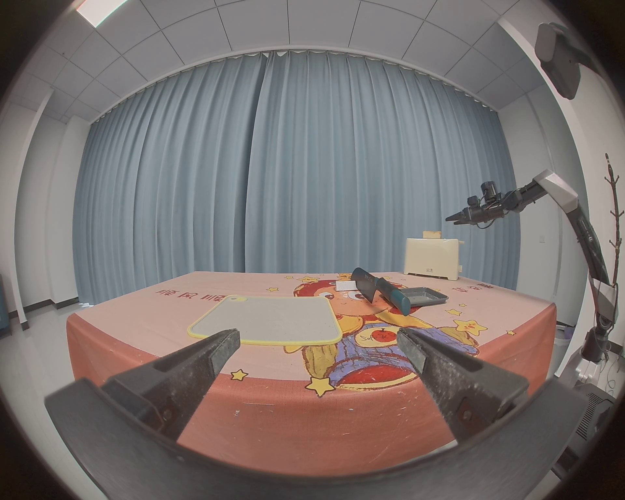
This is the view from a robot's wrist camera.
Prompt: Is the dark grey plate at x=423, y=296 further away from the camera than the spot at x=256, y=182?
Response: Nope.

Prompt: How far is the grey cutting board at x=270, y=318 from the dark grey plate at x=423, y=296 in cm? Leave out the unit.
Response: 39

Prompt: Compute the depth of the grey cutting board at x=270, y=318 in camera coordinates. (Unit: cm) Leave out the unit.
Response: 30

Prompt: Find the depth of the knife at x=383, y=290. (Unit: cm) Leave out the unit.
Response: 32

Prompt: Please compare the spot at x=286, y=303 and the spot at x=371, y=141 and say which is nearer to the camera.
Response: spot at x=286, y=303

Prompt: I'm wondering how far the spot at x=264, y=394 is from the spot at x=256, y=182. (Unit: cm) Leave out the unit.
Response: 125

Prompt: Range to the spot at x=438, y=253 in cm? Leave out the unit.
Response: 57

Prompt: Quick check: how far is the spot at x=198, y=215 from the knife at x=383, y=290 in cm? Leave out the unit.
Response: 137

